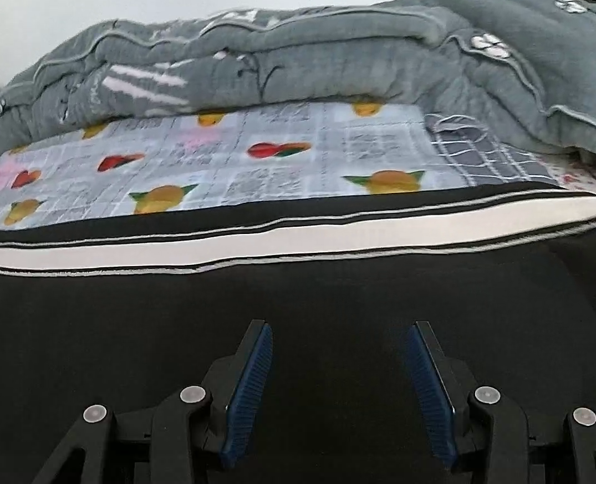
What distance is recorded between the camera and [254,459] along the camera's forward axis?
13.2cm

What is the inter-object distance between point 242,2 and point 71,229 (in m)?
0.663

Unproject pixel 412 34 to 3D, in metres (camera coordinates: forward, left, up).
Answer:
(0.403, -0.155, 0.297)

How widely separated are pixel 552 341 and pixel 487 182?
8.30 inches

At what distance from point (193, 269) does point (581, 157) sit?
54.1cm

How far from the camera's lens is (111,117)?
530 millimetres

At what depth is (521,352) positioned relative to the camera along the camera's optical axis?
14.8 cm

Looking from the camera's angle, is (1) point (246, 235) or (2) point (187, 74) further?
(2) point (187, 74)

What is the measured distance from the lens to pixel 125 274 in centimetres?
23.4

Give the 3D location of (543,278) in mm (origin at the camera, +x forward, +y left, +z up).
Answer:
(178, -156, -24)

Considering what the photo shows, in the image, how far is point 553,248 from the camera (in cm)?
18.9

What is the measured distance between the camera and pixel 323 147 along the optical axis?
16.75 inches

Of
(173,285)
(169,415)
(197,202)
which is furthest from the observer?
(197,202)

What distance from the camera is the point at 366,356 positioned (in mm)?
166

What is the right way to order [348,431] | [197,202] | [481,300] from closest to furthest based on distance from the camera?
[348,431], [481,300], [197,202]

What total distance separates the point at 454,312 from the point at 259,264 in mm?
126

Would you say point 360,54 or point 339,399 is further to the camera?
point 360,54

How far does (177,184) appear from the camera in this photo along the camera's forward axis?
0.370 m

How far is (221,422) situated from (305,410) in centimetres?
8.8

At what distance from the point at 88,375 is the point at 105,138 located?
472 millimetres

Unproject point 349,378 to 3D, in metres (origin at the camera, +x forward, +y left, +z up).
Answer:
(0.158, -0.024, -0.067)

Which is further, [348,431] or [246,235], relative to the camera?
[246,235]

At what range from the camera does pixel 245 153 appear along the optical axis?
16.80 inches
